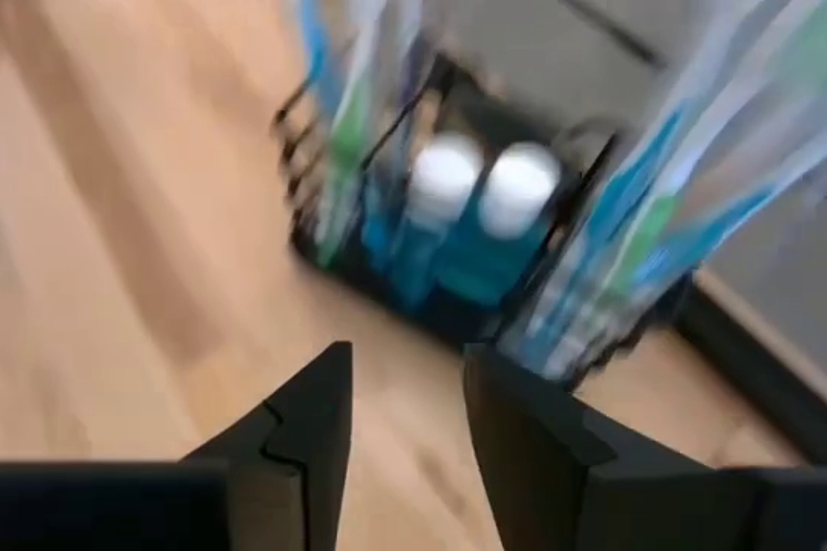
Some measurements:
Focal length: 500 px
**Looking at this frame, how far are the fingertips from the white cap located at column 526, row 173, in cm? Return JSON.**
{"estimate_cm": 10.1}

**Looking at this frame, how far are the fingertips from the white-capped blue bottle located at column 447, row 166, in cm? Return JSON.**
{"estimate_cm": 8.9}

